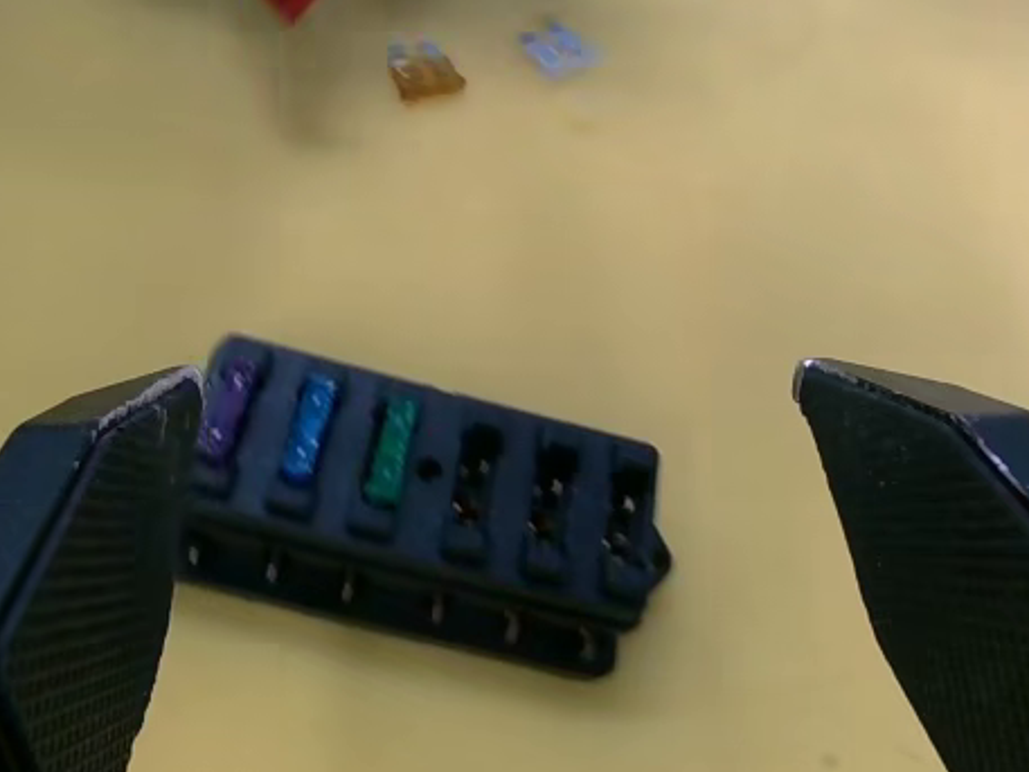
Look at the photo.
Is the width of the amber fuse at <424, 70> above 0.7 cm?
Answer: yes
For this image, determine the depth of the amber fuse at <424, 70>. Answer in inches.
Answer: About 9.5 in.
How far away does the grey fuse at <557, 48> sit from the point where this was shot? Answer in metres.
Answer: Estimated at 0.258 m.
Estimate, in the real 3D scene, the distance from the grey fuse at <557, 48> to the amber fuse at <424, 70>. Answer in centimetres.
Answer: That's roughly 4.5 cm.
